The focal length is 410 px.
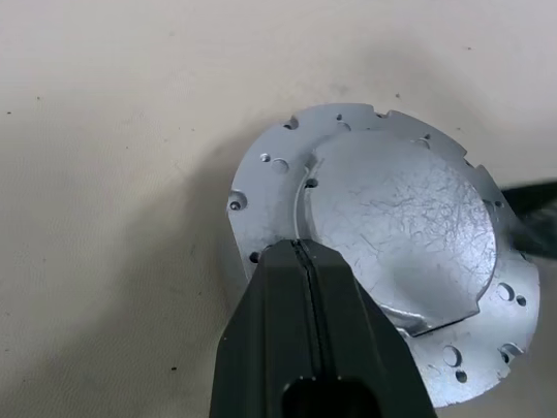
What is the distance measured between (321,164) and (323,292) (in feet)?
0.173

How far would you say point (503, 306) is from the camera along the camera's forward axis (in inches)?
4.48

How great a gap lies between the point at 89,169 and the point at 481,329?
124mm

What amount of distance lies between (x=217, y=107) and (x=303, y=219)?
0.228 feet

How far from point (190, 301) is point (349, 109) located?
0.079 metres

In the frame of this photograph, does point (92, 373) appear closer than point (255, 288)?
No

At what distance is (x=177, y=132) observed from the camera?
0.473 feet

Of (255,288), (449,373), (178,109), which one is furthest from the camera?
(178,109)

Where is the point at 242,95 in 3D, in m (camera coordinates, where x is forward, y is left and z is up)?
(0.161, 0.014, 0.045)

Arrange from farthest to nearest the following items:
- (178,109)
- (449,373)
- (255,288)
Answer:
(178,109) > (449,373) > (255,288)

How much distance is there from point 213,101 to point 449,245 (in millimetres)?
97

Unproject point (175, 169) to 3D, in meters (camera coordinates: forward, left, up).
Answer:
(0.137, 0.035, 0.013)

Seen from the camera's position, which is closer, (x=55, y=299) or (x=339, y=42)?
(x=55, y=299)

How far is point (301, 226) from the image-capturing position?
0.350ft

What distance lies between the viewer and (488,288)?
0.369 feet

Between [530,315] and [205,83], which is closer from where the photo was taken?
[530,315]

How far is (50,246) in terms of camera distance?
116 millimetres

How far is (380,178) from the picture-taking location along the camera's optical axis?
11.6 centimetres

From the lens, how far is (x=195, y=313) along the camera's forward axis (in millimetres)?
119

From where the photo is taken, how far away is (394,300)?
10.3cm

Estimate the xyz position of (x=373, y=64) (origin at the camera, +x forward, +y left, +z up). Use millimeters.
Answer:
(194, -44, 67)

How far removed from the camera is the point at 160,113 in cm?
14.6

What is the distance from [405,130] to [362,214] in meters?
0.043
